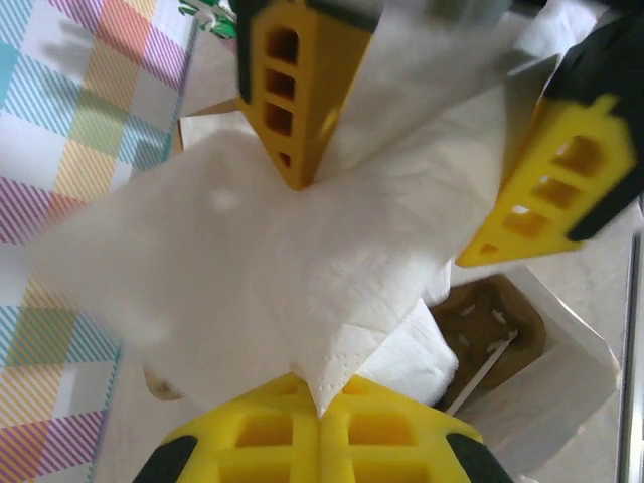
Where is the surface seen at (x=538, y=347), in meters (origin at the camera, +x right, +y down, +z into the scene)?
(0.219, 0.103, 0.386)

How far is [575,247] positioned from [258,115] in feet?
0.328

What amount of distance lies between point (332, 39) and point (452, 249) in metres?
0.063

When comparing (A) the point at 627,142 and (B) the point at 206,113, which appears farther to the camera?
(B) the point at 206,113

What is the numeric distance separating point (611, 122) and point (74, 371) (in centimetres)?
77.3

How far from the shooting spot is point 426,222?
0.302 ft

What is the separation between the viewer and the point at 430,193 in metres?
0.094

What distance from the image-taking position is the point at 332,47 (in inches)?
4.16

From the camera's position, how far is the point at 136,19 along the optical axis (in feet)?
2.279

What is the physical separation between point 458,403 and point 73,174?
2.082 ft

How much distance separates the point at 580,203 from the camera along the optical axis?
3.85 inches

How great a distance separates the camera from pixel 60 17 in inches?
23.08

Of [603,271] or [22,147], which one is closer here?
[603,271]

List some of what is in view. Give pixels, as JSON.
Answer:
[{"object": "white napkin", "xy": [253, 262]}]

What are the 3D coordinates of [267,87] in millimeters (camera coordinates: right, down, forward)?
(-15, -47, 119)

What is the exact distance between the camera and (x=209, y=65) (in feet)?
2.442

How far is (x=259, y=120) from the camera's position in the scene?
127 mm

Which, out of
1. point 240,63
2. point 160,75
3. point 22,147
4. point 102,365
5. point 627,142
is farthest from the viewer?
point 160,75
